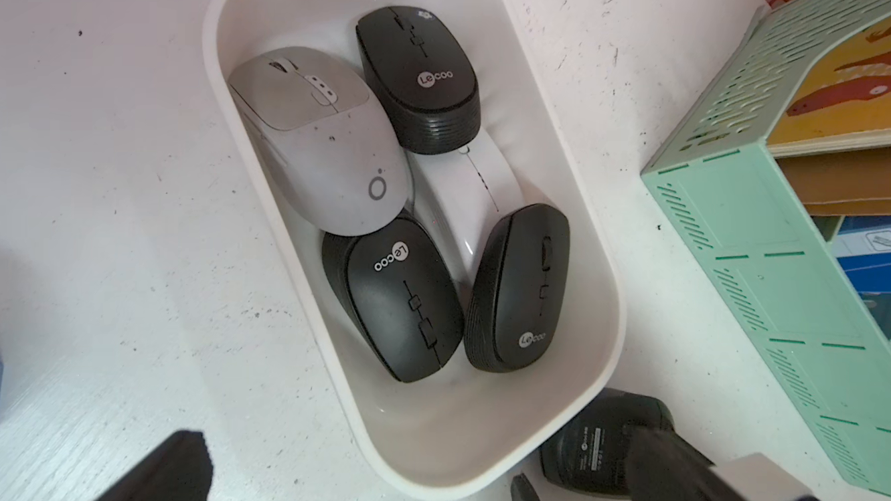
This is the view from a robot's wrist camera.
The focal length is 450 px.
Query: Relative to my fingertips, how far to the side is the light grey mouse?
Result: 4.9 cm to the left
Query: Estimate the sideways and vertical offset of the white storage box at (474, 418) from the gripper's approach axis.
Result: 3.2 cm to the right, 12.7 cm down
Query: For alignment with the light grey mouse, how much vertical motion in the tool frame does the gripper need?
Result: 2.7 cm up
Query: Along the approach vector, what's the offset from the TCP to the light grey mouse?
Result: Around 14.7 cm
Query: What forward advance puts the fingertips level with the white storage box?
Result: Around 11.2 cm
